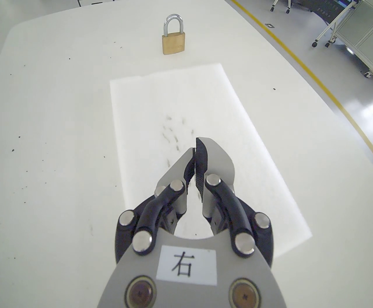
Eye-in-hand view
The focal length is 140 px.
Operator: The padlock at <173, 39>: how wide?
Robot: 1.6 inches.
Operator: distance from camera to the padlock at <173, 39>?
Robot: 10.1 inches.
